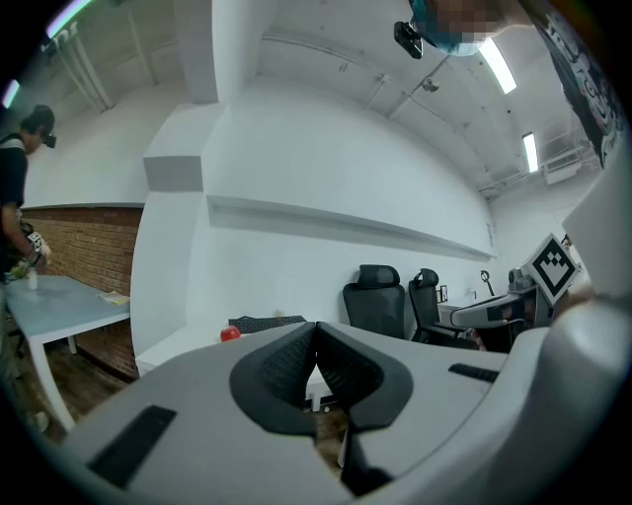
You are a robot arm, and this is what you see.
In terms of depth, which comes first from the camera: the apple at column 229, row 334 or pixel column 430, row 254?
the apple at column 229, row 334
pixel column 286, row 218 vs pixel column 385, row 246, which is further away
pixel column 385, row 246
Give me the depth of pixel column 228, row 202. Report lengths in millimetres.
~869 millimetres
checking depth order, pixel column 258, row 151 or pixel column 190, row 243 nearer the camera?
pixel column 190, row 243
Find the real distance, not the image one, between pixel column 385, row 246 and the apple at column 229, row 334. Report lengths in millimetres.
~1312 millimetres
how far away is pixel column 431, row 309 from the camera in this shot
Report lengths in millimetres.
~1153 millimetres
